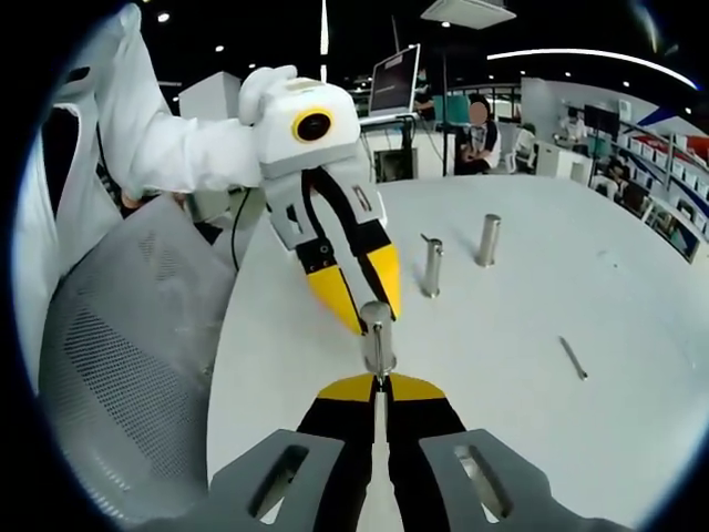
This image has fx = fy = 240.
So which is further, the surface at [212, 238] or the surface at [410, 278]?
I'd go with the surface at [212, 238].
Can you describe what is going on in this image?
A fisheye view shows a gripper and a white-sleeved robot arm with yellow-tipped jaws meeting at a small metal cylinder, with more metal pieces on a white table and people in the room behind.
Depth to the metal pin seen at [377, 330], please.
It's 142 mm away.
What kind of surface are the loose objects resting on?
A white tabletop
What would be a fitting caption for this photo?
Two robot grippers at a metal cylinder
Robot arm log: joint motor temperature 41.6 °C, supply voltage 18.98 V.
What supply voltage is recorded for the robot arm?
18.98 V
